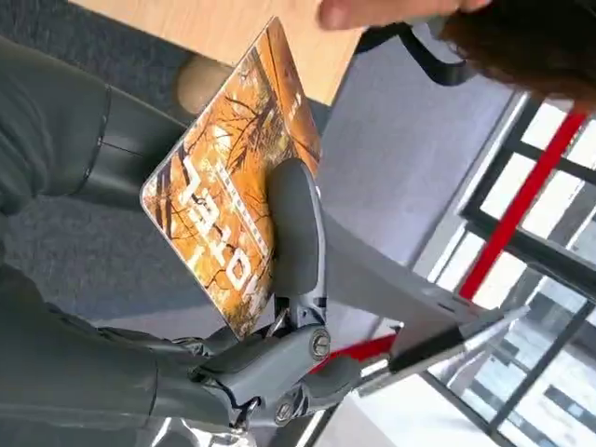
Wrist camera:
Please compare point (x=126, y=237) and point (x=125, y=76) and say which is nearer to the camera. point (x=125, y=76)
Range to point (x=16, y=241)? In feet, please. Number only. 4.0
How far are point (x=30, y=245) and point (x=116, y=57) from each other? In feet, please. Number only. 2.2
